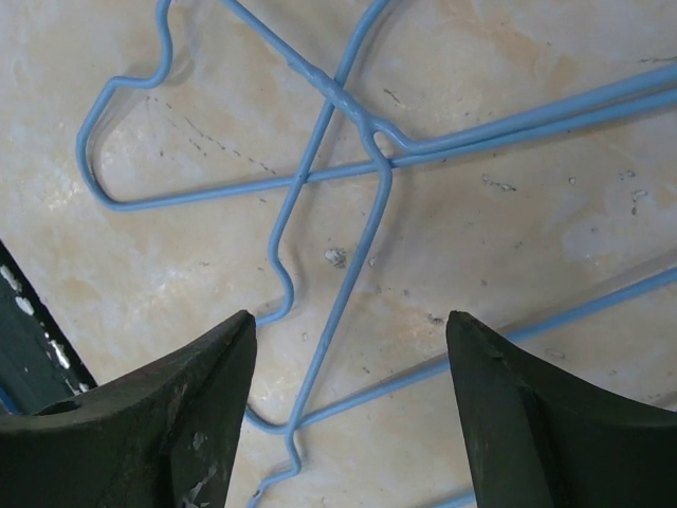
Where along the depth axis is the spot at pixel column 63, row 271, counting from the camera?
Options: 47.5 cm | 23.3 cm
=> 23.3 cm
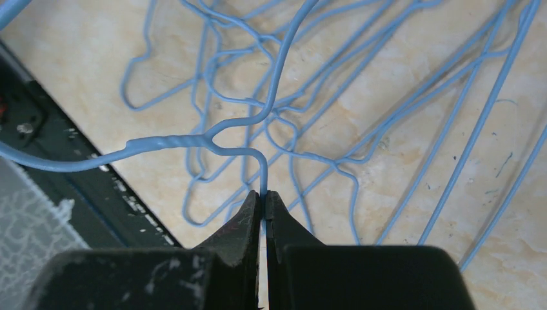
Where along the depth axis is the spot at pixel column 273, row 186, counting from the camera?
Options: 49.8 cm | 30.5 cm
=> 30.5 cm
